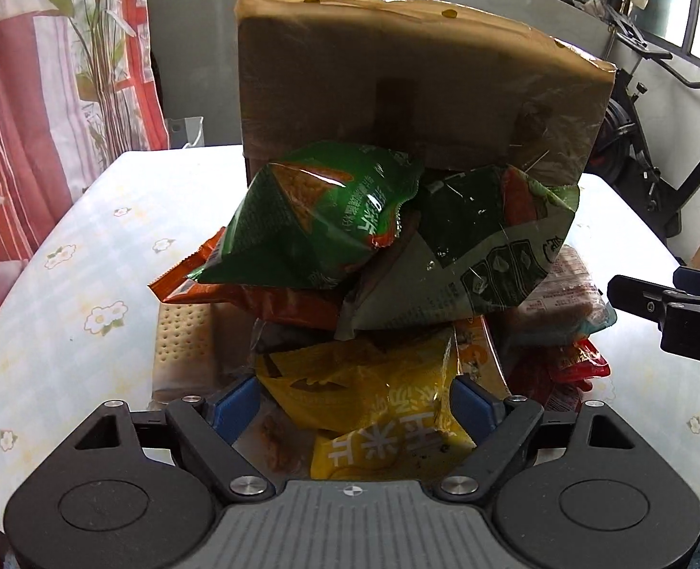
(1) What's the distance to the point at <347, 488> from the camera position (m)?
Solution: 0.059 metres, roughly.
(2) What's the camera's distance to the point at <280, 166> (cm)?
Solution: The camera is 17.8 centimetres from the point at <280, 166>.
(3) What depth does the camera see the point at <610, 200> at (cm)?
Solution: It's about 50.0 centimetres away.
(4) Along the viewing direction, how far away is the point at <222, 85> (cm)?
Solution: I'd say 126.2 centimetres.
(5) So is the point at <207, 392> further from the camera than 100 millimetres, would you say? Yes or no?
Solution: Yes.
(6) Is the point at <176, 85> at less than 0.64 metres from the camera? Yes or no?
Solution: No.
